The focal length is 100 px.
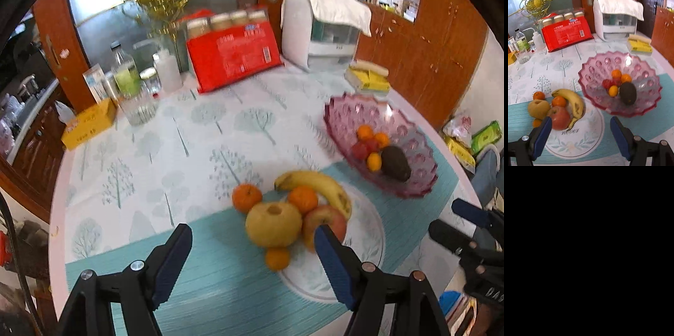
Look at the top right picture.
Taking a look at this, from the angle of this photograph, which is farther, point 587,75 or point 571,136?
point 587,75

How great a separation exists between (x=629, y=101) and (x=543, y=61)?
456 mm

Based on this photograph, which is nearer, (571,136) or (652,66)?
(571,136)

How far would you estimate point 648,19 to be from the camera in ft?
7.061

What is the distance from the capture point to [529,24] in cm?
54.4

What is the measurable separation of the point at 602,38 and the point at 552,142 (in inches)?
23.00

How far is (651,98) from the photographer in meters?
0.263

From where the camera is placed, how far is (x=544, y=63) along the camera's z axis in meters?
0.476

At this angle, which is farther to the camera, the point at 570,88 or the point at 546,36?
the point at 546,36

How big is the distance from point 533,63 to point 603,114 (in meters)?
0.457

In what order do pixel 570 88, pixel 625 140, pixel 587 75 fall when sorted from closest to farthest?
pixel 625 140
pixel 587 75
pixel 570 88

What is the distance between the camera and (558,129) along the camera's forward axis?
0.237m

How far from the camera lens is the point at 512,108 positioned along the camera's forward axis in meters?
0.305

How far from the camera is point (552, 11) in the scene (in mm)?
532

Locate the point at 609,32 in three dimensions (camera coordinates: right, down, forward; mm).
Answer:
(114, -296, 527)

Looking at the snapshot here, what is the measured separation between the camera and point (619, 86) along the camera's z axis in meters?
0.329

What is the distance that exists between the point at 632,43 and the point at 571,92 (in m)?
0.418

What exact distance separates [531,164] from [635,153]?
7.2 cm

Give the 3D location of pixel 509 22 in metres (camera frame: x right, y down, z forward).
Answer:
(-0.584, -0.476, 0.458)

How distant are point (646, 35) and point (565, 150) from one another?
3350mm

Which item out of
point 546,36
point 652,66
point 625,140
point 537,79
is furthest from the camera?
point 546,36

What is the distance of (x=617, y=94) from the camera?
31.8 centimetres

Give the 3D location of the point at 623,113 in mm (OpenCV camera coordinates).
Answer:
(77, 70, 218)
